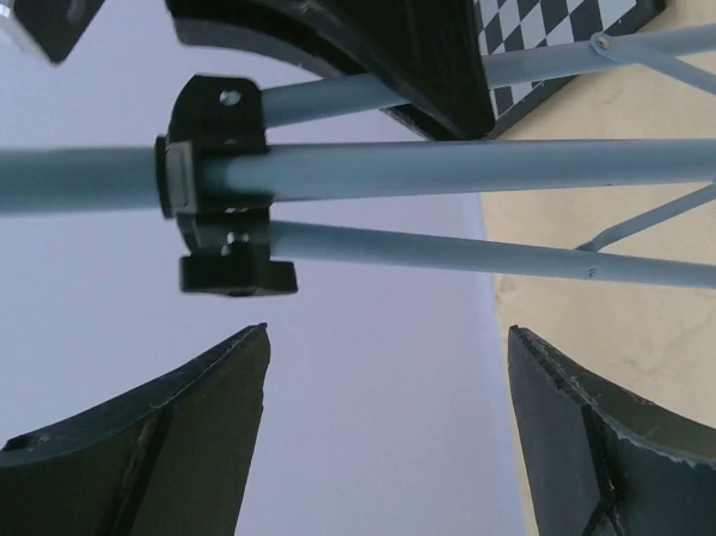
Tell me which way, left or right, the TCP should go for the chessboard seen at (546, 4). right
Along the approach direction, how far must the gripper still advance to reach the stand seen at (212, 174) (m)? approx. 0.024 meters
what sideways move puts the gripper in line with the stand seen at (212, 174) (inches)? left 1.8 inches
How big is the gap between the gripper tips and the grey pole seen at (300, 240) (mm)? approx. 47 millimeters
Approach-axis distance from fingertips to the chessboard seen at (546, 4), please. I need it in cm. approx. 40.1 centimeters
